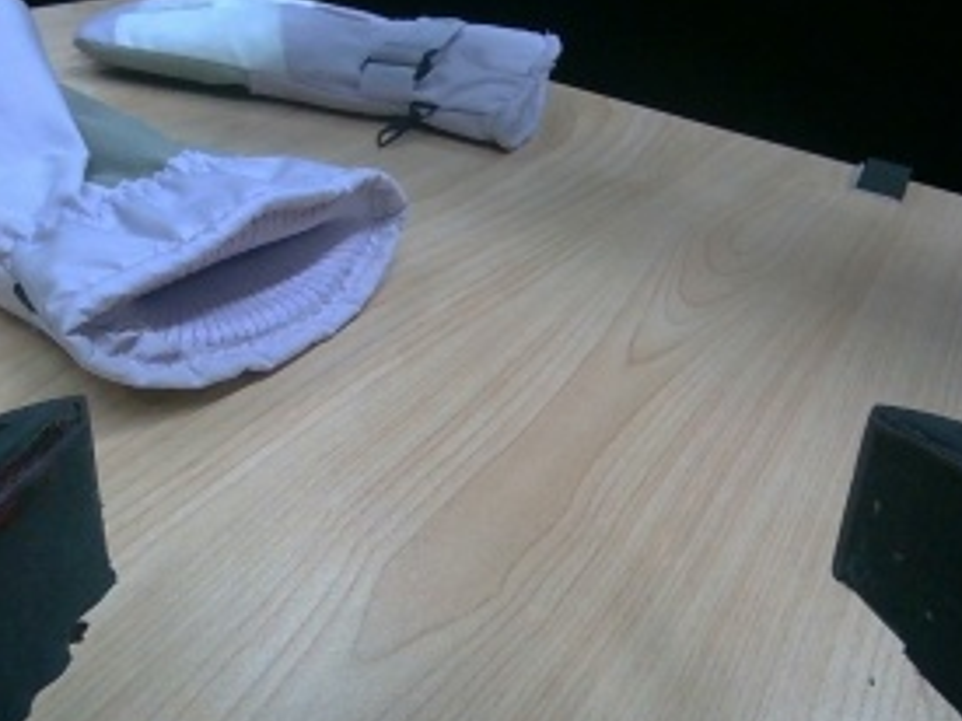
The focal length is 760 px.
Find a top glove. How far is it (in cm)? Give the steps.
Pixel: (446, 75)
Endpoints: (82, 31), (542, 98)
Apparent size = sqrt((542 - 82)^2 + (98 - 31)^2) = 465 px
True size ≈ 23.5 cm
Distance = focal length * true size / apparent size = 760 * 23.5 / 465 = 38.4 cm
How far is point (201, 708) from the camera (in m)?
0.13
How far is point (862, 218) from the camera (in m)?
0.33
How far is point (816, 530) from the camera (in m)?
0.18
